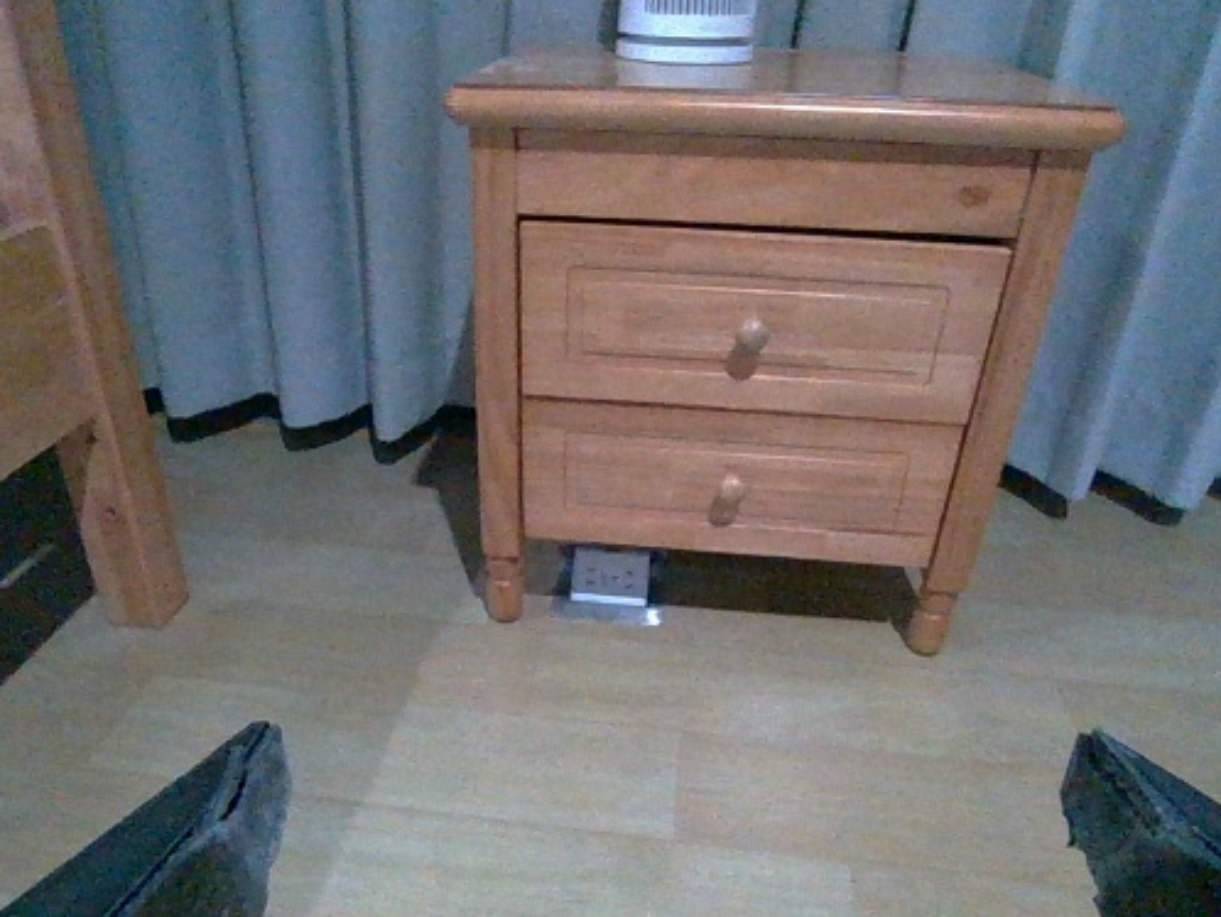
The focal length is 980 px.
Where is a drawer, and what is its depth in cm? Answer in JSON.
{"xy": [638, 312], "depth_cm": 79.0}
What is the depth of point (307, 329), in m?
1.153
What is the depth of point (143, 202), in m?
1.053
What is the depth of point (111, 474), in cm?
85.2
